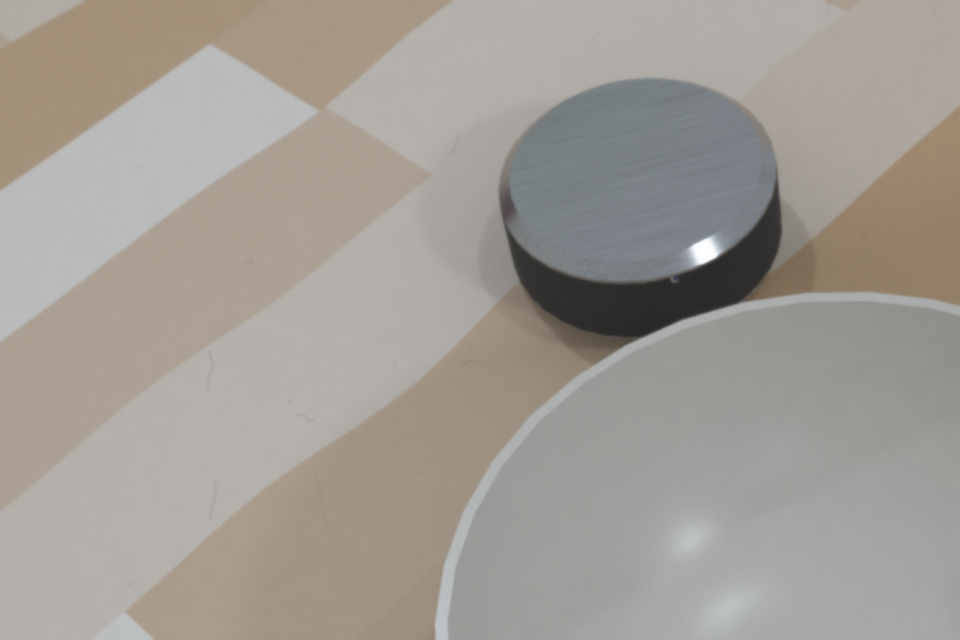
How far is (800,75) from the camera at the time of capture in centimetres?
70.7

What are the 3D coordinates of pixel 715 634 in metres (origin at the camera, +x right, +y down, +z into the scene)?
(0.063, 0.084, 0.569)

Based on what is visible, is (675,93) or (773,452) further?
(675,93)

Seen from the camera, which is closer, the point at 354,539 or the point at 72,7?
the point at 354,539

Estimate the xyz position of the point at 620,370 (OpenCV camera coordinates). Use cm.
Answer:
(3.7, 1.3, 55.7)

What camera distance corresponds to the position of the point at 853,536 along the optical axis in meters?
0.576

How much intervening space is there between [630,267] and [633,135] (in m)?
0.053

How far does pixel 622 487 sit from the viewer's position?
1.870ft

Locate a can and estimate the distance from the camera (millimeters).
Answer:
(641,206), 633 millimeters

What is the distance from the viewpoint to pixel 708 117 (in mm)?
652

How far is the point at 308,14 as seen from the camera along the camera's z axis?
0.770 m

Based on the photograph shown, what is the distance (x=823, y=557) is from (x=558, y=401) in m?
0.089

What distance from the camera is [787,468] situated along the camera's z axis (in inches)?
22.77

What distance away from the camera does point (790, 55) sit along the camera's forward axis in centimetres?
71.4

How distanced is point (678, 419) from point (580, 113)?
13.1cm

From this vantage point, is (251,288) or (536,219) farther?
(251,288)

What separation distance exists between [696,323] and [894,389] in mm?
57

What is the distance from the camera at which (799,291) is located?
2.124ft
